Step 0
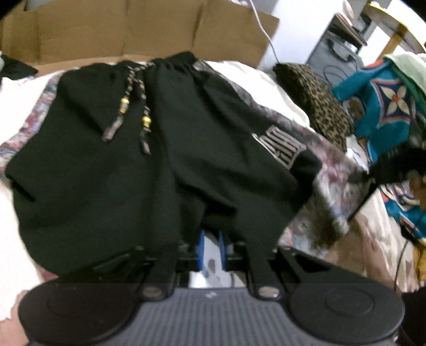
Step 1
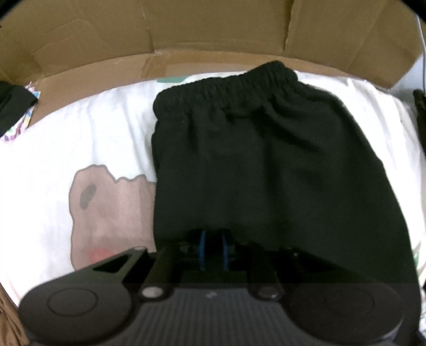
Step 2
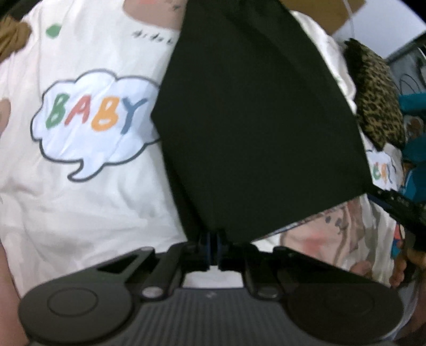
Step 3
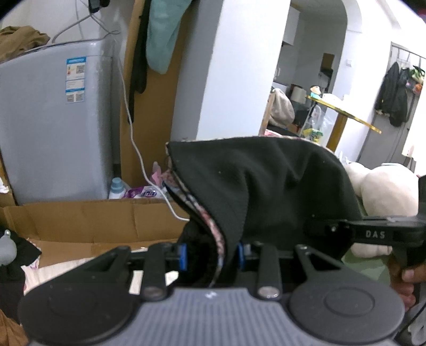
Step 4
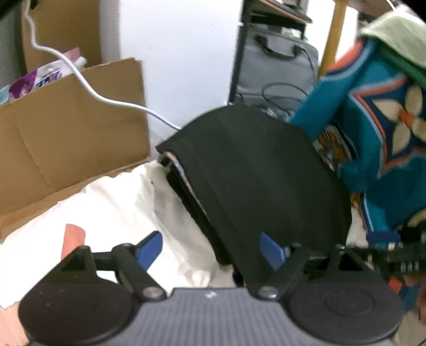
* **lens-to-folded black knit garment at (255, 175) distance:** 0.250 m.
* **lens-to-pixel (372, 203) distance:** 0.298 m.
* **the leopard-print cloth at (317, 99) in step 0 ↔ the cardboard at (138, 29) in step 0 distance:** 0.543 m.
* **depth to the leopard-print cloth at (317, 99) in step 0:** 0.430 m.
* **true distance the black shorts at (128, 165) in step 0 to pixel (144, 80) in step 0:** 0.194 m.
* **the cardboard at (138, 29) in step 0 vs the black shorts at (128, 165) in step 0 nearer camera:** The black shorts.
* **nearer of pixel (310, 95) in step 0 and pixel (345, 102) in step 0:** Pixel (310, 95) in step 0.
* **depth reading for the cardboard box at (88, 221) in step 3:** 0.687 m.
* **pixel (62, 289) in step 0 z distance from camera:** 0.049 m.
